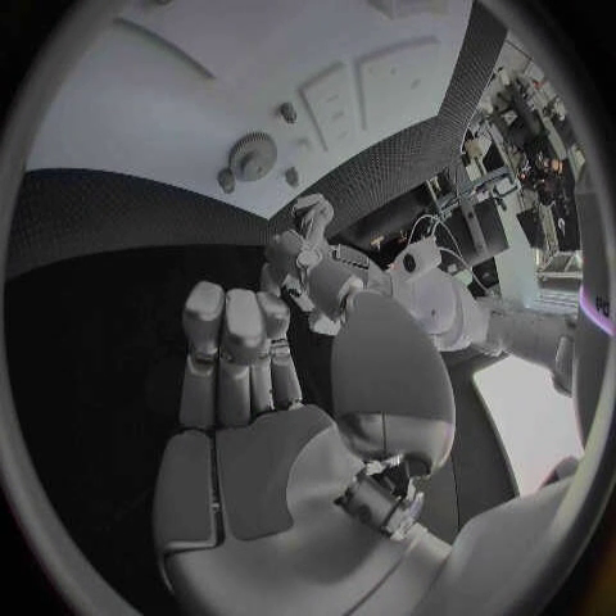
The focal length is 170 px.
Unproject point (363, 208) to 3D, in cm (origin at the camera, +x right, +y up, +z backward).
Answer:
(21.5, 28.4, -55.6)

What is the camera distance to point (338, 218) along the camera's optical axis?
21.71 inches

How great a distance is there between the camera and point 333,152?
23.4cm

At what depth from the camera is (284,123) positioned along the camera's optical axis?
156 millimetres

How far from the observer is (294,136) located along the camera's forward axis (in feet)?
0.593

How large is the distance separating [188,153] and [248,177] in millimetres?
78

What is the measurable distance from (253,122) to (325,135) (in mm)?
103

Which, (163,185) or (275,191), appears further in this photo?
(275,191)

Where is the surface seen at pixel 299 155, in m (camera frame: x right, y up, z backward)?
(-0.005, 0.180, -0.218)

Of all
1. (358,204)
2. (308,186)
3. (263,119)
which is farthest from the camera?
(358,204)

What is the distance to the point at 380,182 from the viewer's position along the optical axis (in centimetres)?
40.6

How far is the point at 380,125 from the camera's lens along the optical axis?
19.8 cm

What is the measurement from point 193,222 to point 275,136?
6.69 inches

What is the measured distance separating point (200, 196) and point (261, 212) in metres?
0.135

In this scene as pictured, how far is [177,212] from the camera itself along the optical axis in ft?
0.645

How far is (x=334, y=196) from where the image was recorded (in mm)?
396

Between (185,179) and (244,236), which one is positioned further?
(244,236)
